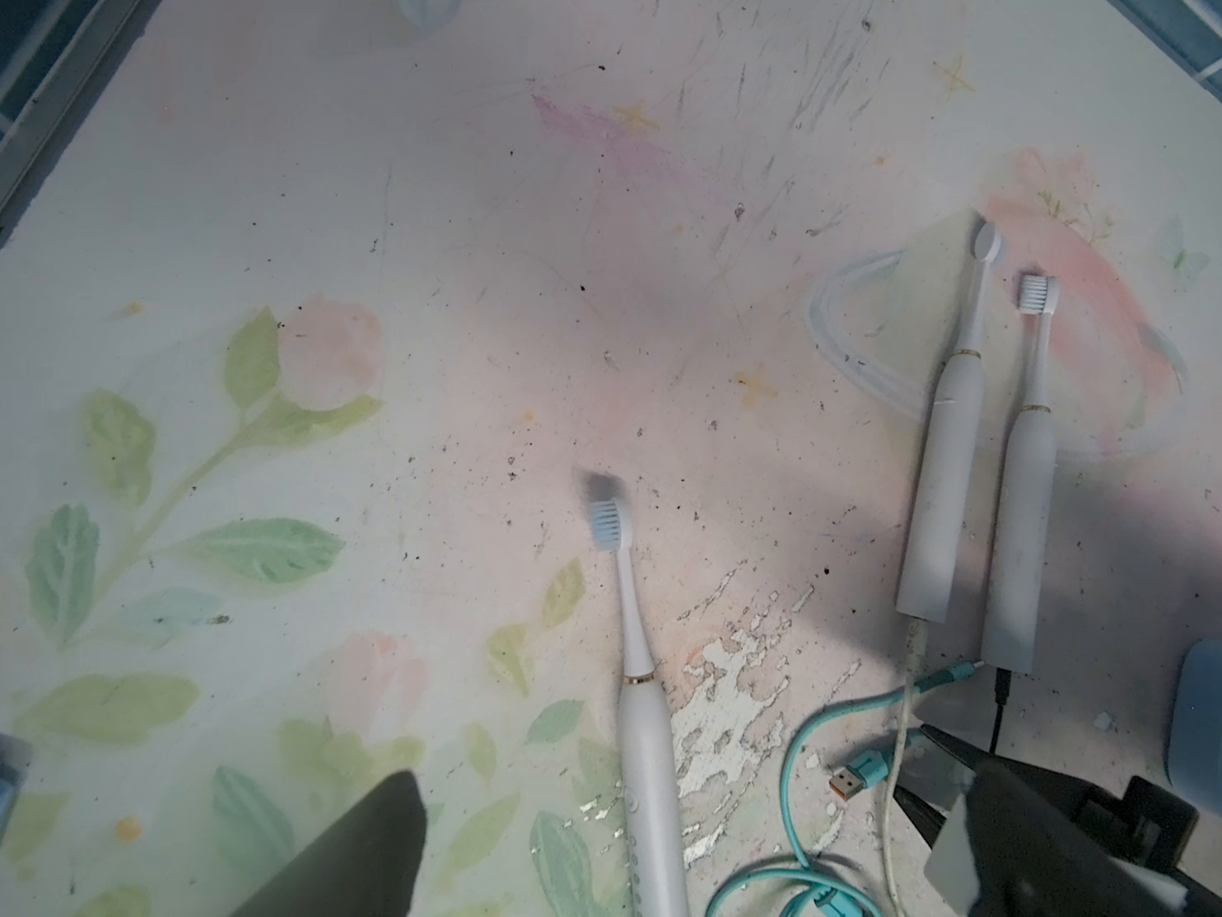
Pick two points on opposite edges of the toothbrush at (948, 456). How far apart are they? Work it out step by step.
True size ~ 21.7 cm
Edges: (919, 617), (992, 223)
Size in pixels = sqrt((992 - 919)**2 + (617 - 223)**2) = 401 px
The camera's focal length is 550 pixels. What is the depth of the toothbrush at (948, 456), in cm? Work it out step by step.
Distance = focal length * true size / size in pixels = 550 * 21.7 / 401 = 29.8 cm
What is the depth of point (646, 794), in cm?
24.2
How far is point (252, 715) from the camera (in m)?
0.22
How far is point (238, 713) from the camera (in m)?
0.22
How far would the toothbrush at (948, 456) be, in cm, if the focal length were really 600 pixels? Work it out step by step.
Distance = focal length * true size / size in pixels = 600 * 21.7 / 401 = 32.5 cm
